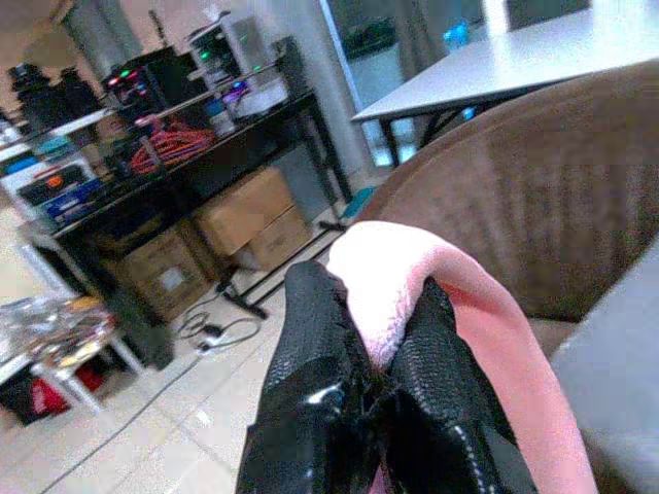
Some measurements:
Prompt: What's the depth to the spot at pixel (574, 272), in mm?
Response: 656mm

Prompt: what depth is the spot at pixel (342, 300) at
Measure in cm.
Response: 7.1cm

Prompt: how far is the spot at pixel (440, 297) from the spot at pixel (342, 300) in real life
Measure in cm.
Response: 1.8cm

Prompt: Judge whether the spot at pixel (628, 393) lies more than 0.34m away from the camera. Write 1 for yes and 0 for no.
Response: 1

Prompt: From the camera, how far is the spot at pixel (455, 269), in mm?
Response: 96mm

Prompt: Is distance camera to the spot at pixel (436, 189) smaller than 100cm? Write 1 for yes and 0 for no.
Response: 1

